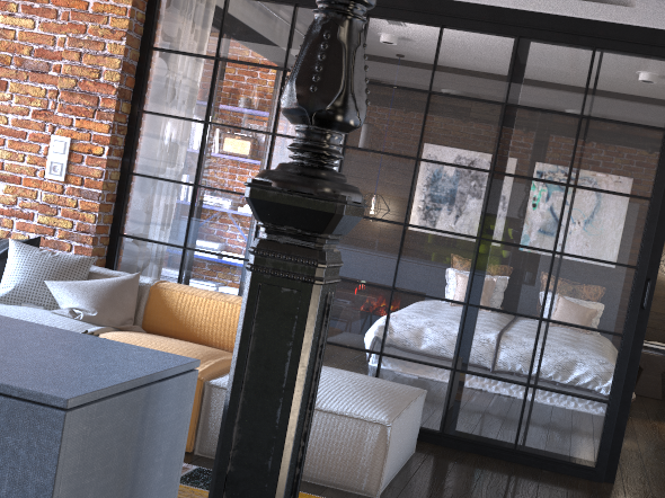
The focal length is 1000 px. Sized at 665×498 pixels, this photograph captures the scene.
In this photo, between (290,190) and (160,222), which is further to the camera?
(160,222)

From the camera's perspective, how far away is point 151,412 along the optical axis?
208 centimetres

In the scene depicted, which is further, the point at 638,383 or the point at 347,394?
the point at 638,383

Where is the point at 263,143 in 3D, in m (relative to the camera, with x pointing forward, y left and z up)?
(5.85, 0.40, 0.61)

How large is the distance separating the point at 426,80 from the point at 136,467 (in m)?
3.93

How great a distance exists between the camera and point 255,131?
5.85m

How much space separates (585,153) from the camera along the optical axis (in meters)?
5.40

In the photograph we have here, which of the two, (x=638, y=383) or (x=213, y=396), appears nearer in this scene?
(x=213, y=396)

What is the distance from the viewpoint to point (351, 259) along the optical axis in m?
5.72

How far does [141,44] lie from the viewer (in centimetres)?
602

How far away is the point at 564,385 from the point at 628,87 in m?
1.65

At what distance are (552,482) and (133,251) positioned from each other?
2786mm

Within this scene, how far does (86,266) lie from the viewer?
5.47 meters

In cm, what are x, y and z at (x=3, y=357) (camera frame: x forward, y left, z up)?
(196, 64, -21)

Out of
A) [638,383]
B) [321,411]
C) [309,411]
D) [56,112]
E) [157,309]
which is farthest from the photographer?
[638,383]

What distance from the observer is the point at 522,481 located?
16.7ft

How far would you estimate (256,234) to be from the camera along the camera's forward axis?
5.85m

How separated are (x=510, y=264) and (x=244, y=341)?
12.3 ft

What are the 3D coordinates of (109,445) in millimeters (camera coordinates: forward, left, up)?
(1912, 425, -376)

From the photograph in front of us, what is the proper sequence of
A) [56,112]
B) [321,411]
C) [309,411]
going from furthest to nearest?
[56,112]
[321,411]
[309,411]

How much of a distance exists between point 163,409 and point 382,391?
9.15ft

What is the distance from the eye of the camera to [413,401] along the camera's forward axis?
16.1 feet

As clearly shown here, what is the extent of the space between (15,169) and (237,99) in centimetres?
139
